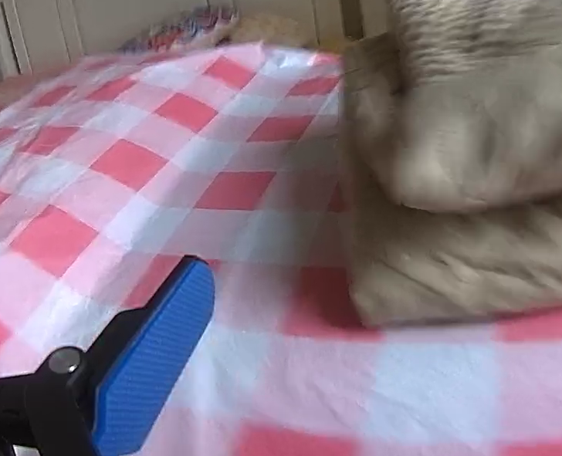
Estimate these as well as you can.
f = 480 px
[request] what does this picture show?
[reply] a gripper with a blue pad is over a checked sheet, near a blurry folded piece of beige-brown fabric.
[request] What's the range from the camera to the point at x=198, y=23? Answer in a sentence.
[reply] The depth of the point at x=198, y=23 is 1036 millimetres.
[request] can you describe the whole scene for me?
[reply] a red, pink and white checked sheet covers what looks like a bed. a folded beige-brown cloth item sits on the right, a bit blurry, and a black gripper finger with a blue pad reaches in from the lower left. at the back there's a colorful patterned bundle and some pale panels.
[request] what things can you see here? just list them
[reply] checked sheet, folded beige-brown cloth item, patterned fabric bundle, pale panels
